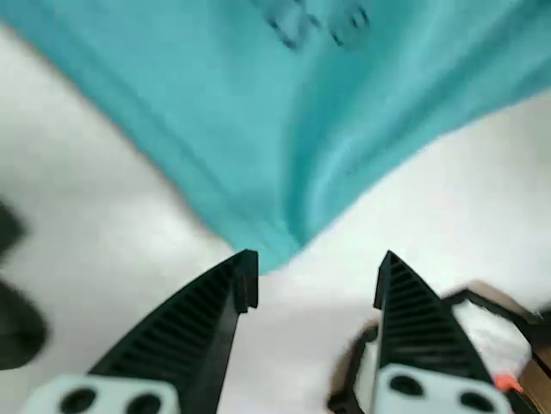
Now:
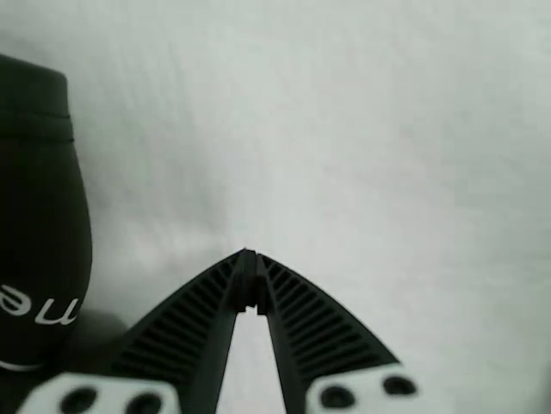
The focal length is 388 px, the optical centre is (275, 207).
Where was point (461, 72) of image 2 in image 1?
out of view
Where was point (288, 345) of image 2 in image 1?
on the gripper
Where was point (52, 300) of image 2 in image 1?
out of view
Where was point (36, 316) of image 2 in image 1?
out of view
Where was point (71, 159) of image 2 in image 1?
out of view
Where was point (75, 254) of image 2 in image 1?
out of view
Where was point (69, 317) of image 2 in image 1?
out of view
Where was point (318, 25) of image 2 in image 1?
out of view
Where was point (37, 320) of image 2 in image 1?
out of view
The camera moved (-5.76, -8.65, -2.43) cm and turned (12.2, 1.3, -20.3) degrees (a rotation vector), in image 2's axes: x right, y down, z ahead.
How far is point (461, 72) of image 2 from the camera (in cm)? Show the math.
Same point in image 1: out of view, so can't triangulate
Depth ≈ 11.8 cm
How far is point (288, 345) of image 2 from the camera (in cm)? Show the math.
Same point in image 1: it moves with the camera, so can't triangulate
Depth ≈ 8.9 cm
